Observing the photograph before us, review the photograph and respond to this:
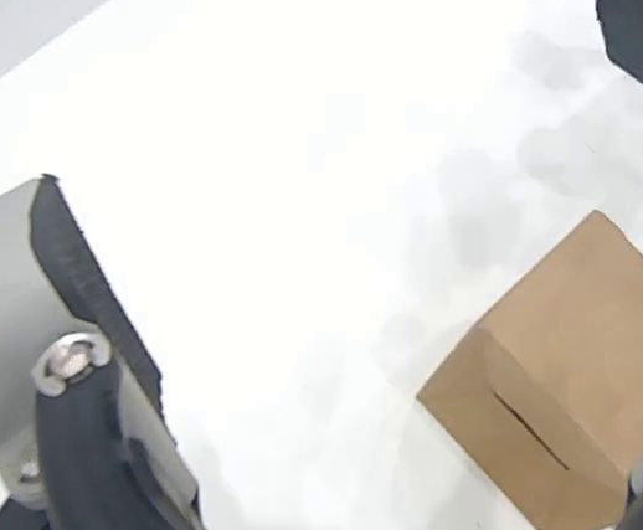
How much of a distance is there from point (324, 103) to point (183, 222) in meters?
0.110

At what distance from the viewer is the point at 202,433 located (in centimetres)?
24.6

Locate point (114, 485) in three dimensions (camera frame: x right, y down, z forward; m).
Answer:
(-0.025, 0.027, 0.079)

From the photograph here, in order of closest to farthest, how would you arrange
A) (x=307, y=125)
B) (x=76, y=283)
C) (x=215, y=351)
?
(x=76, y=283) < (x=215, y=351) < (x=307, y=125)

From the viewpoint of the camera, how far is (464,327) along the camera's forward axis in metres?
0.284

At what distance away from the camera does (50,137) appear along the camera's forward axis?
0.987 ft

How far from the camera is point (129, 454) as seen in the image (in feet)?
0.272

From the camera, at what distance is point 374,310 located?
28.2cm

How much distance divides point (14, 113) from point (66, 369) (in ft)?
0.870

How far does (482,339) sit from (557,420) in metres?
0.035

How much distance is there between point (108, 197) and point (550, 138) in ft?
0.834

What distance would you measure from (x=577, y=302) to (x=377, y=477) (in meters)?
0.107

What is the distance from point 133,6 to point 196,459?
259mm

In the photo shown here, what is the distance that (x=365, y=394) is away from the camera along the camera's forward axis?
26.2 centimetres

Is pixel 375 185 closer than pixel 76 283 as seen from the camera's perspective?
No

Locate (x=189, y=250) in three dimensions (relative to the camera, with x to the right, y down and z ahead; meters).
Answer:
(-0.060, -0.007, 0.283)

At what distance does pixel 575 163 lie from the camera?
13.64 inches

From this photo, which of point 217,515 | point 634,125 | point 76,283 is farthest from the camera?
point 634,125

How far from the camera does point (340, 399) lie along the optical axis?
26.0 cm

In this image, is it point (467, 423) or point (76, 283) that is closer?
point (76, 283)

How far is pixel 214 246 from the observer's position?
0.286 meters

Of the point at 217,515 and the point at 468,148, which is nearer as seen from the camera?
the point at 217,515

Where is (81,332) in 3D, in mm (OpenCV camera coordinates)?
(-32, 9, 87)
